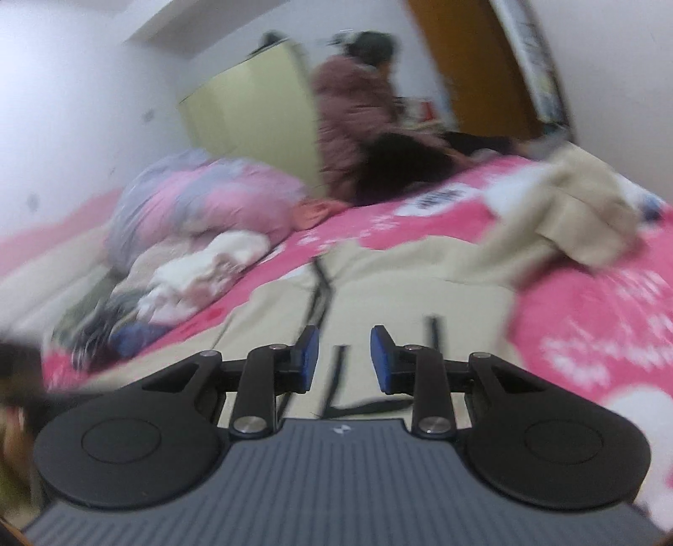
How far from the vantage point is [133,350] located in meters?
0.605

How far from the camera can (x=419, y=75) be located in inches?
87.26

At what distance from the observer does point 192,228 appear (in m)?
0.900

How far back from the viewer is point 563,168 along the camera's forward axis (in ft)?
1.028

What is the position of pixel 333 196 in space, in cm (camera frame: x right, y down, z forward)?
(-4.0, -25.5, 114.3)

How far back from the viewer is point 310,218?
1120mm

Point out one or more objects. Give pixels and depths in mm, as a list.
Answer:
- rolled pink-grey quilt [202,202]: 899 mm
- padded coat [348,122]: 981 mm

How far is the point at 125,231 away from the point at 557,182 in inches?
51.03

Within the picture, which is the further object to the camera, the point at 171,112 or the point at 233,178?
the point at 171,112

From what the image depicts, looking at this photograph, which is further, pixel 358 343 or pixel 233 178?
pixel 233 178

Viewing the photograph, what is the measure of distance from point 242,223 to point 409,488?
921 mm

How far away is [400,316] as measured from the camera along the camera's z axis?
0.379 meters

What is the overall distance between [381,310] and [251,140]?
250.2cm

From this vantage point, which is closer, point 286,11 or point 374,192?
point 374,192

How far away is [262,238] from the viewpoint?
3.065ft

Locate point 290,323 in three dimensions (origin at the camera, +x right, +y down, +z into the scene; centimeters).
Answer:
(-8.5, 9.1, 48.1)

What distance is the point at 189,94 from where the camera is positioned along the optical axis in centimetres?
250.4

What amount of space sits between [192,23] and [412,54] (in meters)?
2.378
